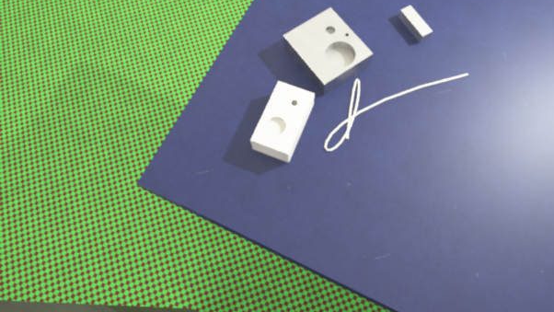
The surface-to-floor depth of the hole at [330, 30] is 0.008 m.
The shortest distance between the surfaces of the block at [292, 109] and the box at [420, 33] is 0.218 m.
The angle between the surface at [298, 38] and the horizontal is 0°.
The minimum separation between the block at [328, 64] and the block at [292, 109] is 0.022 m.
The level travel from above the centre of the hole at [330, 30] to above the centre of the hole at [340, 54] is 0.048 m.
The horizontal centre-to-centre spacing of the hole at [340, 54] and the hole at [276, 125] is 0.160 m.
